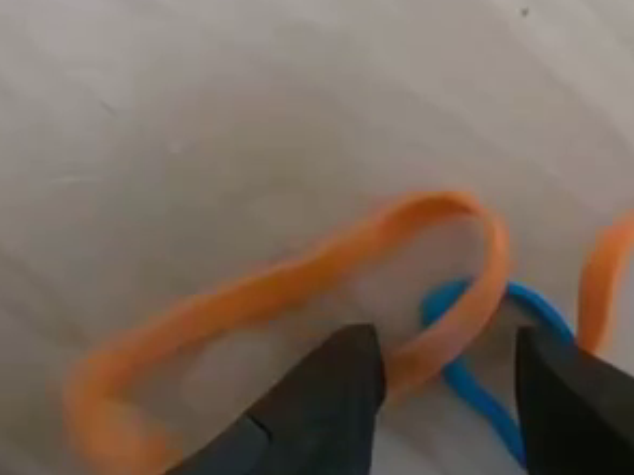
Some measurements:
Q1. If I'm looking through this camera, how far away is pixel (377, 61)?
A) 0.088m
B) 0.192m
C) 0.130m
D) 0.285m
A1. A

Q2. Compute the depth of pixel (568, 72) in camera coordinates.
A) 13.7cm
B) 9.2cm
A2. B

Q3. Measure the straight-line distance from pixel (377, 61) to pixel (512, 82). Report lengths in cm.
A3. 1.9cm.

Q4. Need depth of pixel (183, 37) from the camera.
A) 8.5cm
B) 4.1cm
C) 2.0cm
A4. A

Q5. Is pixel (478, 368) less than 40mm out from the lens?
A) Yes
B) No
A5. B

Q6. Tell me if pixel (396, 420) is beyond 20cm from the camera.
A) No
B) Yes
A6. A

